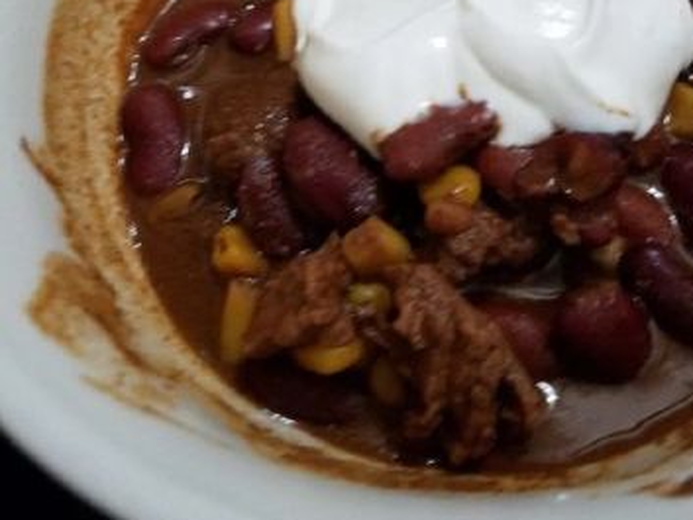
The longest side of the corn kernel near 236,318 is approximately 11 mm.
The estimated length of the ground beef near 456,369 is 25 mm.
